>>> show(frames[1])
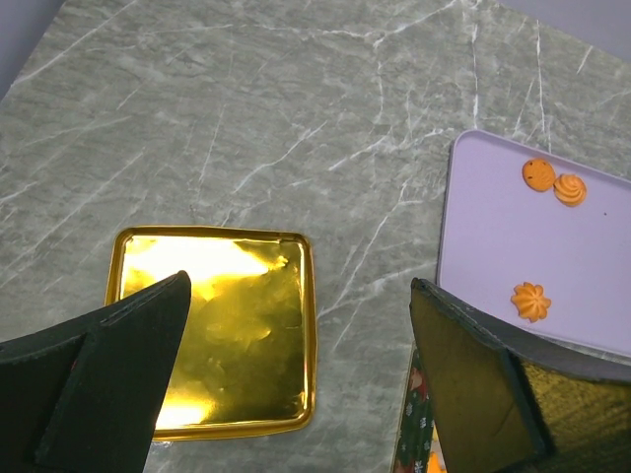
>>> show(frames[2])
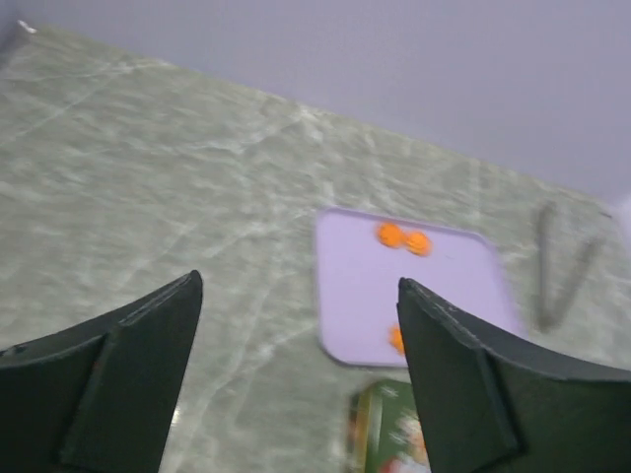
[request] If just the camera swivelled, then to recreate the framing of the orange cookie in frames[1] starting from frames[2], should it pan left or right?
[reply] left
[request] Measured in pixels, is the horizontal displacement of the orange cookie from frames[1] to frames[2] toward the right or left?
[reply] left
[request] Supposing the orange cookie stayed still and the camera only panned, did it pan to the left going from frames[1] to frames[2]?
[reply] no
